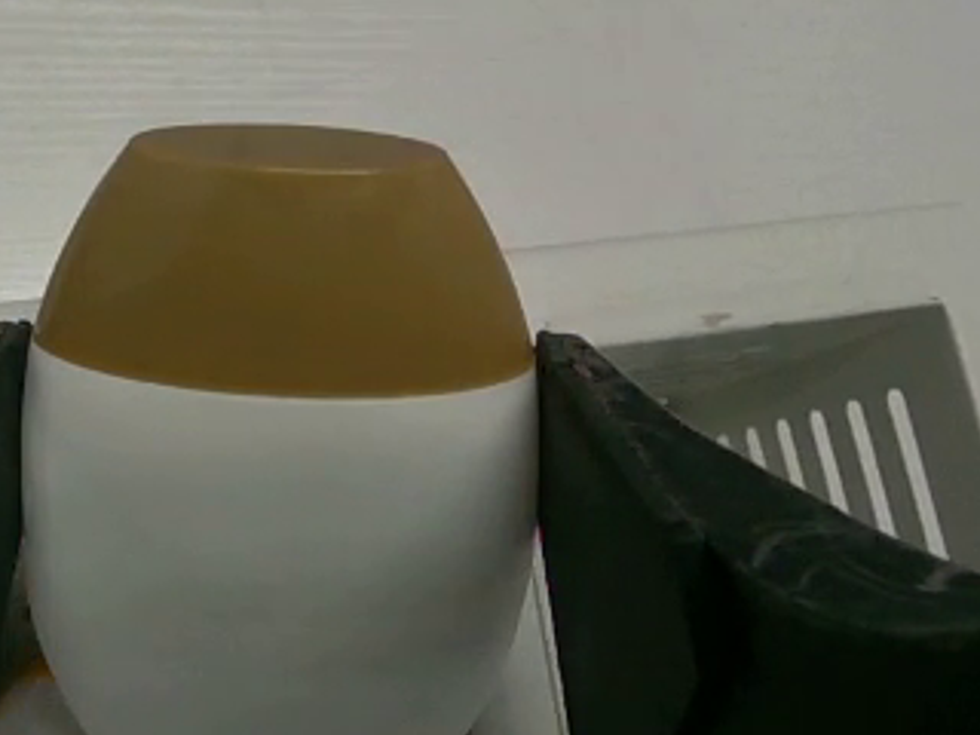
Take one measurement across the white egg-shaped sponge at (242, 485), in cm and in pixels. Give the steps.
Physical size ≈ 5.6 cm
Endpoints: (22, 485), (534, 485)
Size in pixels = 534 − 22 = 512 px
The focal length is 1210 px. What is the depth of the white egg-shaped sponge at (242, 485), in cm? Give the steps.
Depth = focal length × physical size ÷ size in pixels = 1210 × 5.6 ÷ 512 = 13.2 cm
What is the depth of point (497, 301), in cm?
13.5
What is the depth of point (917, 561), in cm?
7.8
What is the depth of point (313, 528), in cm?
12.1
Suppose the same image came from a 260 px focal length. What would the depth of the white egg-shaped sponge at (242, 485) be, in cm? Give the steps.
Depth = focal length × physical size ÷ size in pixels = 260 × 5.6 ÷ 512 = 2.8 cm
